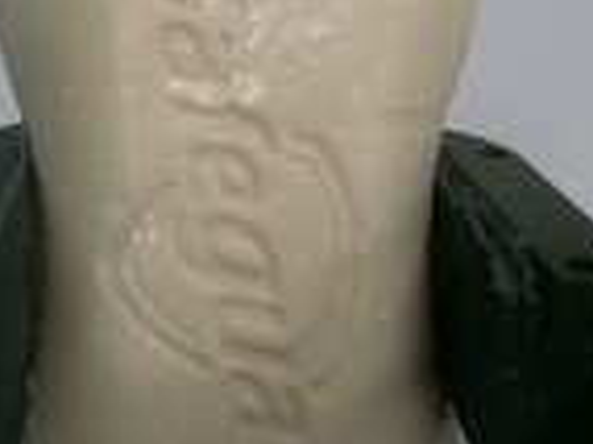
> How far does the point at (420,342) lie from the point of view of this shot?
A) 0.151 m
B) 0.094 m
B
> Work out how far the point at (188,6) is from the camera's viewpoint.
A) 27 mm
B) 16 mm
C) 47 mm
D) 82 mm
D
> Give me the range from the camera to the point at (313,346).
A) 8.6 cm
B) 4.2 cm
A
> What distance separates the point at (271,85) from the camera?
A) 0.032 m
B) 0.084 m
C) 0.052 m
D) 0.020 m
B
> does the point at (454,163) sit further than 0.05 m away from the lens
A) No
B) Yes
B
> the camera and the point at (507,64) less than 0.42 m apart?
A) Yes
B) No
A
